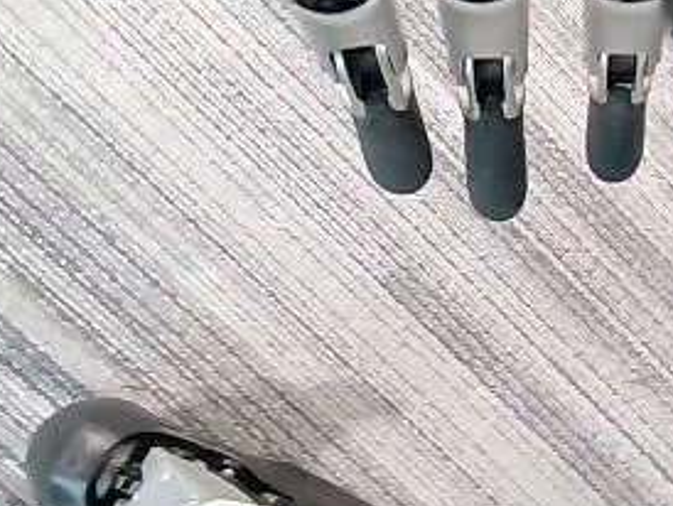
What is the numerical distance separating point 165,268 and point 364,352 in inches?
4.83

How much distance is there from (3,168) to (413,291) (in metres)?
0.23

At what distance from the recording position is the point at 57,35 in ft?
1.65

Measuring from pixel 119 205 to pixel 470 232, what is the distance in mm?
207

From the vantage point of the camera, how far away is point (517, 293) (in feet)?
1.58

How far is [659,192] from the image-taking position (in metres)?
0.51

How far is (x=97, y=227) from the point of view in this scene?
479mm

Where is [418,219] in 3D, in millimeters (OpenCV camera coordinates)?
(54, -22, 492)

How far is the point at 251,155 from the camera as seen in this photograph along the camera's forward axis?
49.5 centimetres

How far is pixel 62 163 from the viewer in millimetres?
486

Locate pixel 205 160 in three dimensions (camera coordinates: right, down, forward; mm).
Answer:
(-74, -54, 492)

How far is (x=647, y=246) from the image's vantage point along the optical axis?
1.633 ft

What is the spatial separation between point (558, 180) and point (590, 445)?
185 millimetres

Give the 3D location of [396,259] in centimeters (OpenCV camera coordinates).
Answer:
(3.9, 0.4, 48.4)

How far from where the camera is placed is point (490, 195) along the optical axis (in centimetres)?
17.0

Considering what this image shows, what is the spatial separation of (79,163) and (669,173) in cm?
38.2

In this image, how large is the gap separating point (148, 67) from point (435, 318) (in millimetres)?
226

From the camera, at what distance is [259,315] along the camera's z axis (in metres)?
0.47
